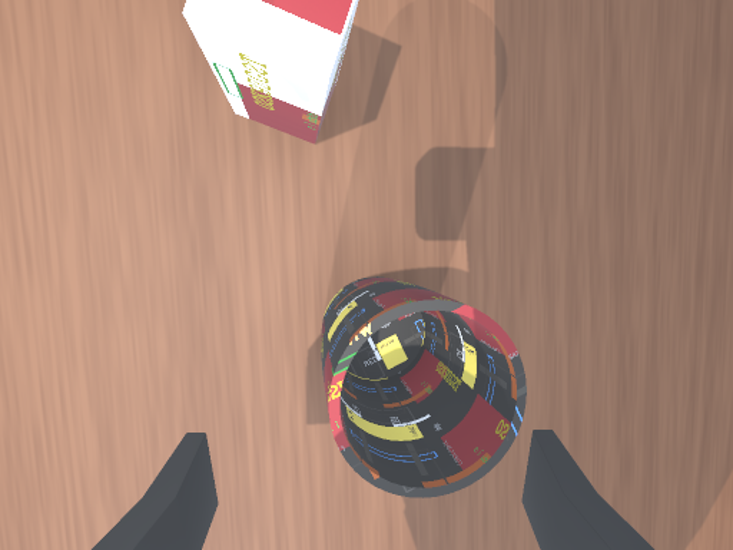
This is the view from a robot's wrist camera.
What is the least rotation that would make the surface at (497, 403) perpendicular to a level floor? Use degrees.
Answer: 0 degrees.
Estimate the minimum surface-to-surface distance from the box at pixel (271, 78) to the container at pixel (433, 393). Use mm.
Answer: 84 mm.
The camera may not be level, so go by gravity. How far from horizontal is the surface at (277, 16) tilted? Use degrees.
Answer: 0 degrees.
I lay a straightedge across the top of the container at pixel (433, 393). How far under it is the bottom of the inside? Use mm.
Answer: 118 mm.
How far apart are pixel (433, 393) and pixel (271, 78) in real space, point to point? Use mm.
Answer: 175 mm.
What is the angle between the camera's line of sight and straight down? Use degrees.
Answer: 10 degrees.
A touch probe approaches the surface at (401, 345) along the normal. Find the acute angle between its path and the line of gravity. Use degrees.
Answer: 0 degrees.
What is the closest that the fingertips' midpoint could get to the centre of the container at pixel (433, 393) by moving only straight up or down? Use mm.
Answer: 33 mm.
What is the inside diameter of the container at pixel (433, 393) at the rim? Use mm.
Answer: 70 mm.
